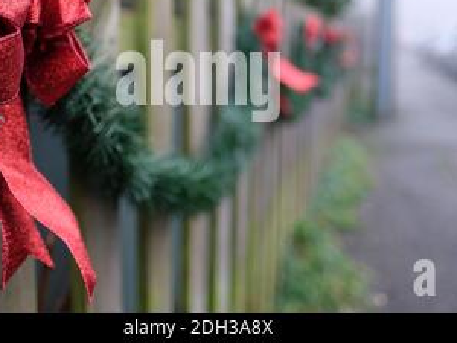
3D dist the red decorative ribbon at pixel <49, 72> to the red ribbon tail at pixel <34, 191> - 0.092 meters
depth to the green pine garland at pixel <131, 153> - 0.744 meters
